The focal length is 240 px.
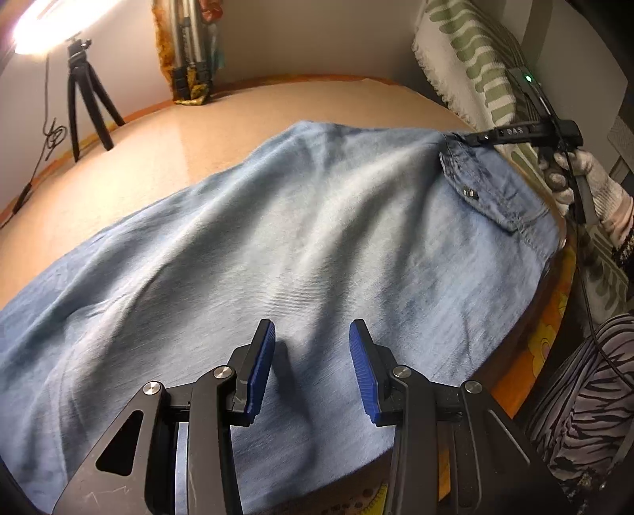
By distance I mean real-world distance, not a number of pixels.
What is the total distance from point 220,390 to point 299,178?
0.154 m

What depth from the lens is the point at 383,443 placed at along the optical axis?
0.090m

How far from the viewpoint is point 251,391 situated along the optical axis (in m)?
0.069

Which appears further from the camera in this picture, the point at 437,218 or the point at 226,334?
the point at 437,218

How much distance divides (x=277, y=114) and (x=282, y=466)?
0.330m

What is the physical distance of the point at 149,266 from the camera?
0.418ft

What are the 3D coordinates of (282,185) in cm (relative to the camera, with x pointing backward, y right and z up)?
(-17.2, -2.2, 5.7)

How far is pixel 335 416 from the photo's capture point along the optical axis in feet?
0.323

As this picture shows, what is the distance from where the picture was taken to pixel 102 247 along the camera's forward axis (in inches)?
5.05

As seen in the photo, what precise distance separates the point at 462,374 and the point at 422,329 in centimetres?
3.6

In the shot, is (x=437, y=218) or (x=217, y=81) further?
(x=217, y=81)

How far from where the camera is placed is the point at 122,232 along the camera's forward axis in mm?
138

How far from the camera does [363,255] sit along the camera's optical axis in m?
0.143

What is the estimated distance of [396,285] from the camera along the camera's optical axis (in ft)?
0.443

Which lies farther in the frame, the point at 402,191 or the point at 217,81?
the point at 217,81

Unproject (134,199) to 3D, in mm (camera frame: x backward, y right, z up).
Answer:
(-177, -164, 60)

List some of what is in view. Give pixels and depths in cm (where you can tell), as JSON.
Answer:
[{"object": "small black tripod", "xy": [87, 99]}, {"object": "beige-covered table", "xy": [178, 139], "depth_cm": 22.9}, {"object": "buttoned back pocket", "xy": [487, 190], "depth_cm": 18.3}]

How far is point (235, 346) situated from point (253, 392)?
0.047 meters
